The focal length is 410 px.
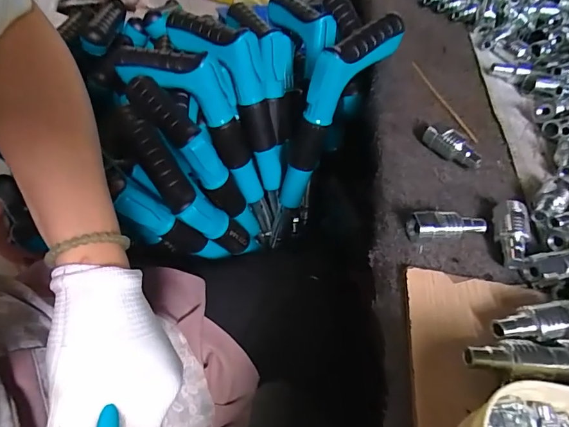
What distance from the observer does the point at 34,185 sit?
0.248 m

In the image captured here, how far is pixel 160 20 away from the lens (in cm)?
60.3

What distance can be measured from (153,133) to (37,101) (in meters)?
0.151

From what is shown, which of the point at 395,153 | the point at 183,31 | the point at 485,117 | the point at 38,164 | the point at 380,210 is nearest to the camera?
the point at 38,164

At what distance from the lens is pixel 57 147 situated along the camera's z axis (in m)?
0.253

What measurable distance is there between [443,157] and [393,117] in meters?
0.067

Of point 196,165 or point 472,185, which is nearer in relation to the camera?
point 472,185

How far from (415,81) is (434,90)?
0.070 ft

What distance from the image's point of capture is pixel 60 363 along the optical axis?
20.8 centimetres

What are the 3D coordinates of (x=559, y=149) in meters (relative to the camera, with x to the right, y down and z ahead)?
(0.233, -0.053, 0.381)

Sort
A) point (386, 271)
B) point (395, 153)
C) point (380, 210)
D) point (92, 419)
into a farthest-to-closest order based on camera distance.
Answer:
1. point (395, 153)
2. point (380, 210)
3. point (386, 271)
4. point (92, 419)

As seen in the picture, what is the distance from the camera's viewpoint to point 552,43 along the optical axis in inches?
19.29

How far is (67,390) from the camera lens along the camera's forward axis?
0.207 meters

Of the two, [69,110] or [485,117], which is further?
[485,117]

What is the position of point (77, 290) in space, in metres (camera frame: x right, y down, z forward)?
(-0.120, 0.044, 0.226)

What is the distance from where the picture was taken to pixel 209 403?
0.399 meters

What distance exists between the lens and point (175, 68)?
0.440m

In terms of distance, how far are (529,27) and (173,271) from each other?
1.639 ft

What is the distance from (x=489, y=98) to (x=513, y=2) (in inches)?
6.47

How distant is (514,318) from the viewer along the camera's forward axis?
253 millimetres

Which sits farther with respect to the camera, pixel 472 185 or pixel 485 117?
pixel 485 117

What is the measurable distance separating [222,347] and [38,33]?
30.0 cm

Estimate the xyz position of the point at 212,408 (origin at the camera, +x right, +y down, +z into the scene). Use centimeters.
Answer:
(-7.4, 19.7, 40.3)
